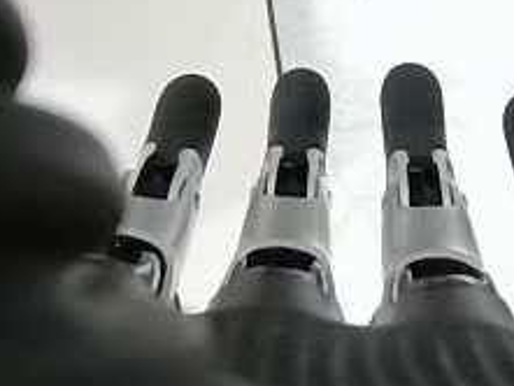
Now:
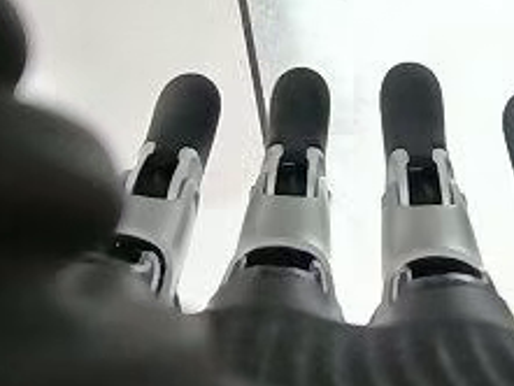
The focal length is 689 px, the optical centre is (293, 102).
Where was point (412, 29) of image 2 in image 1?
[431, 26]
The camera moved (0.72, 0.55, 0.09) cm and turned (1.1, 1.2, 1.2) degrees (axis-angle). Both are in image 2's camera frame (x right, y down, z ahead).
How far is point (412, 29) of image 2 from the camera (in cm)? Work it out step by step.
Match in image 1: (431, 26)
Lens distortion: small
With the camera's turn undone = (431, 26) rotated by (-1.1, -1.2, -1.2) degrees = (414, 37)
Shift in y = 37 − 29 = 8 px, too small to triangulate
Depth by eye ≈ 56.8 cm
